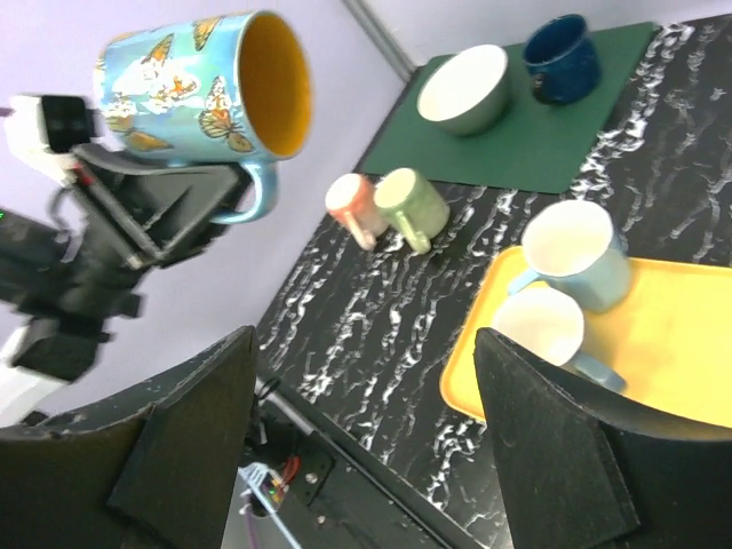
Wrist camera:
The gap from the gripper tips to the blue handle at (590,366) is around 0.280m.
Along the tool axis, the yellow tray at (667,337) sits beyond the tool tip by 0.149m.
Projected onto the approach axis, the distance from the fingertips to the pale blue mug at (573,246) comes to 0.206m.
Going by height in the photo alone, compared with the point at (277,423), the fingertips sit higher.
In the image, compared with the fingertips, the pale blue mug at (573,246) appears higher.
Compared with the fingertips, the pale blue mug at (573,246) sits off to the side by 0.190m right.
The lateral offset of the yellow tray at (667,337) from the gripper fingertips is 0.287m right.
